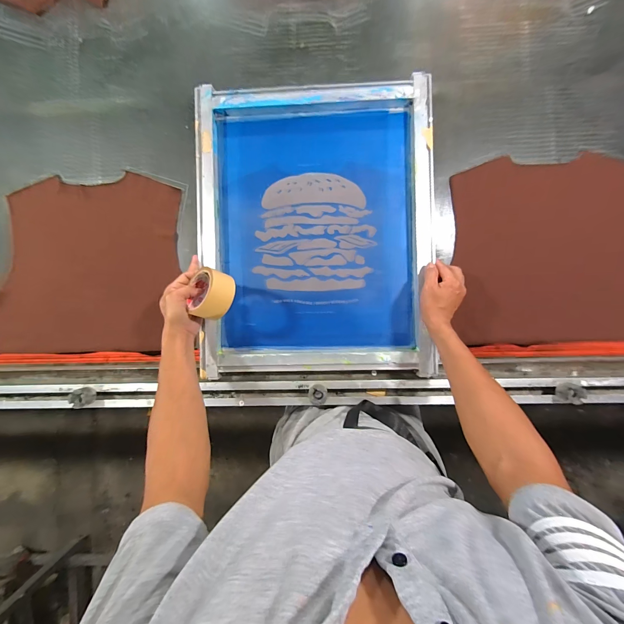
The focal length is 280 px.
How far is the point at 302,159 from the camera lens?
60.8 cm

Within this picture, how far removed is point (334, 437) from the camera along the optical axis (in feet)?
1.429

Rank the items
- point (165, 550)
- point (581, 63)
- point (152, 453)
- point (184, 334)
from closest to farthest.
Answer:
point (165, 550) < point (152, 453) < point (184, 334) < point (581, 63)

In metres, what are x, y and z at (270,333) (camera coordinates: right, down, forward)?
(-0.093, 0.047, 0.620)

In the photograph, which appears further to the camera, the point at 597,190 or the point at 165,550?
the point at 597,190

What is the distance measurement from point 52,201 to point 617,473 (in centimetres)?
226.4

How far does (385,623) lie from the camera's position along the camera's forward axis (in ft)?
0.593

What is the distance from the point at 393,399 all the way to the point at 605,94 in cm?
75.3

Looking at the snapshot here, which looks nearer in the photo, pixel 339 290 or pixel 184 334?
pixel 184 334

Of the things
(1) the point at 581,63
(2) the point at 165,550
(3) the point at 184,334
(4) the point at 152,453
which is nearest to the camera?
(2) the point at 165,550

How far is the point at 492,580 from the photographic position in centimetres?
19.2

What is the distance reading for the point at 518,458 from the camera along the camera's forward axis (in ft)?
1.135

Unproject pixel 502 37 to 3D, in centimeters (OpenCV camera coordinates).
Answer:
(39.1, -56.4, 57.1)

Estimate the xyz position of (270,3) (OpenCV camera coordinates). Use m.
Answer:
(-0.088, -0.658, 0.594)

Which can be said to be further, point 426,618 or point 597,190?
point 597,190

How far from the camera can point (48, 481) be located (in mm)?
1306

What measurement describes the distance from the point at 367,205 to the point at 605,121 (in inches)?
20.10

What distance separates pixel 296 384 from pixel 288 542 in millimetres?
349

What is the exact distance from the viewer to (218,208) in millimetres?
603

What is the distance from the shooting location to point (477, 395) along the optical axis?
16.33 inches

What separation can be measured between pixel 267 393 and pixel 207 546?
13.82 inches

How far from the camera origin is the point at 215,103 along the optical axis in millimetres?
586

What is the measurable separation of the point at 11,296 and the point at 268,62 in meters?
0.767
